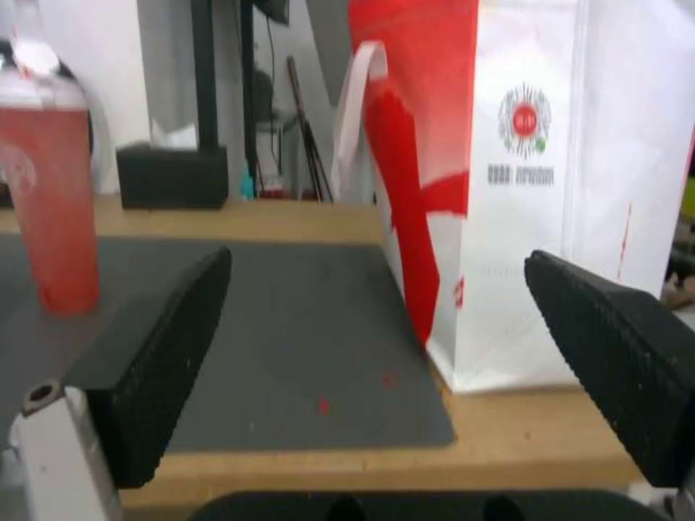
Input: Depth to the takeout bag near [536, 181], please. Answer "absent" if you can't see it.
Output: ~303 mm
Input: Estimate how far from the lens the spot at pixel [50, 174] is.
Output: ~358 mm
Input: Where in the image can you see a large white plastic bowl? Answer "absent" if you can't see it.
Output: absent
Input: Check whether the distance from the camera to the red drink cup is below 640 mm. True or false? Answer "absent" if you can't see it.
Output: true
